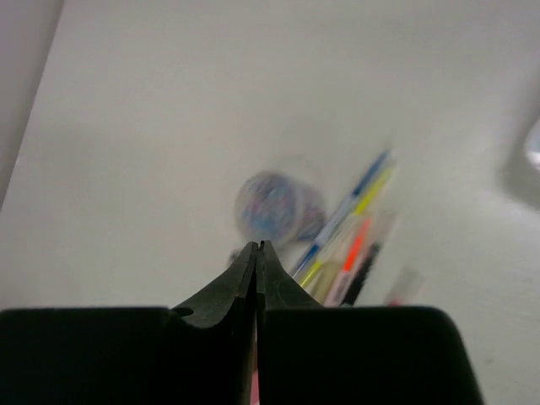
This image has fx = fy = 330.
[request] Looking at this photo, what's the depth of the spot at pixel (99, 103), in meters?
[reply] The distance between the lens and the spot at pixel (99, 103) is 0.444 meters.
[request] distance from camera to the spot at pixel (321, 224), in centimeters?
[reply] In camera coordinates, the spot at pixel (321, 224) has a depth of 28.0 centimeters.
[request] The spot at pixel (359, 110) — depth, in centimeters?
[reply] The spot at pixel (359, 110) sits 28.1 centimeters from the camera.
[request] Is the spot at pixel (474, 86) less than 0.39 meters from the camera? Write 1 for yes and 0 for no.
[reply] 1
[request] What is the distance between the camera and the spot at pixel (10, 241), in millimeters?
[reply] Along the camera's viewing axis, the spot at pixel (10, 241) is 501 millimeters out.
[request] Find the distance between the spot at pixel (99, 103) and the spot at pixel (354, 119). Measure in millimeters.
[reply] distance from the spot at pixel (99, 103) to the spot at pixel (354, 119) is roughly 348 millimeters
